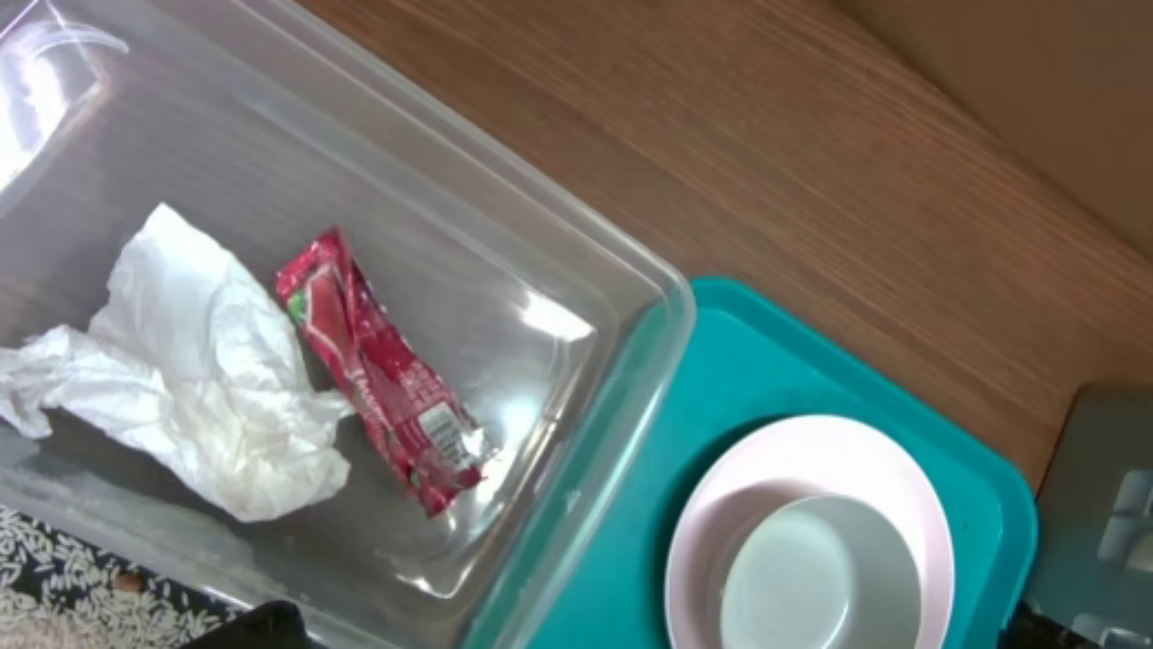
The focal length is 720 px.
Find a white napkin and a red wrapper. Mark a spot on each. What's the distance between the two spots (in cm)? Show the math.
White napkin: at (180, 376), depth: about 28.5 cm
Red wrapper: at (425, 433), depth: about 32.1 cm
Difference in the image plane: about 9.1 cm
Depth difference = 32.1 - 28.5 = 3.6 cm
Total distance = sqrt(difference in the image plane^2 + depth difference^2) = sqrt(9.1^2 + 3.6^2) = 9.8 cm
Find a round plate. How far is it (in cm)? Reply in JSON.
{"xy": [813, 455], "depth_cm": 41.6}
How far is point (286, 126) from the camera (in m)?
0.34
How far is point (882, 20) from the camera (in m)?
0.46
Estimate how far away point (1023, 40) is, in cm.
42.0
